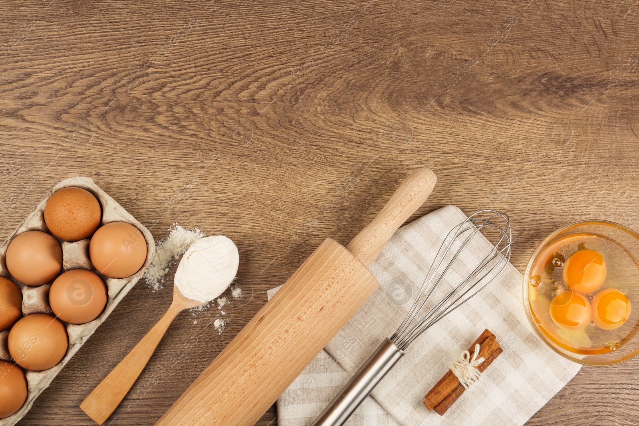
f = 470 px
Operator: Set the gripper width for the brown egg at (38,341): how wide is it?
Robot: 4.1 centimetres
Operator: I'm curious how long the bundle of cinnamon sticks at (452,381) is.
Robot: 7.6 centimetres
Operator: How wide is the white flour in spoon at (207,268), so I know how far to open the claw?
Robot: 4.2 centimetres
